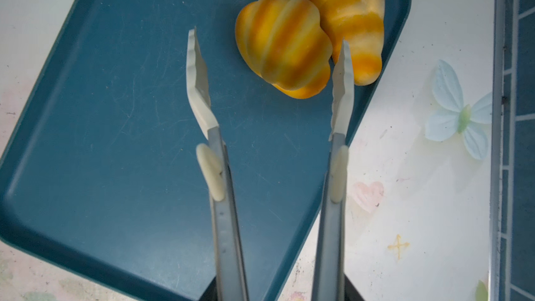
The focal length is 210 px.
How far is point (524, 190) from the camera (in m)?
0.282
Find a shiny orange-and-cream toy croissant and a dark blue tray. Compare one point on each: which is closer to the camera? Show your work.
Shiny orange-and-cream toy croissant: pixel (285, 46), depth ~ 16.7 cm
Dark blue tray: pixel (97, 196), depth ~ 19.9 cm
Compare the depths: 16.7 < 19.9
Closer to the camera: shiny orange-and-cream toy croissant
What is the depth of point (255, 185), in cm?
21.4
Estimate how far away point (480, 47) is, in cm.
24.4
